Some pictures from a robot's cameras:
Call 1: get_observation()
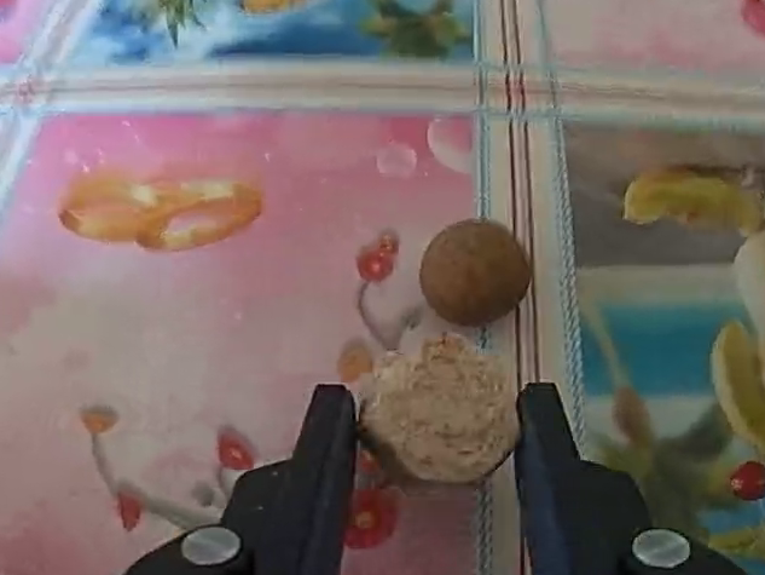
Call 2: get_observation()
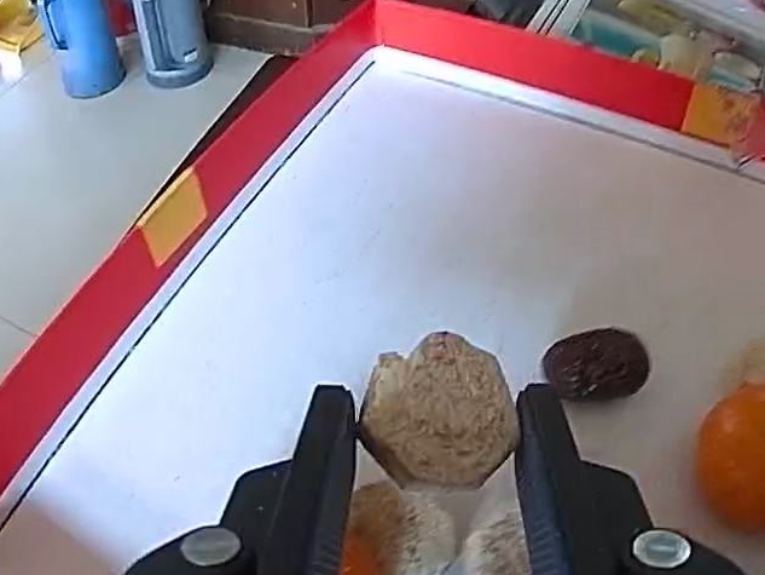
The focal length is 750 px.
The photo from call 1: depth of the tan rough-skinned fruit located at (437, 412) Roughly 4.4 inches
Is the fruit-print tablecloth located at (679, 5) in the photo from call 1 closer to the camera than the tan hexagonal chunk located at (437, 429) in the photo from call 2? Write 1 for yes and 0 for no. 0
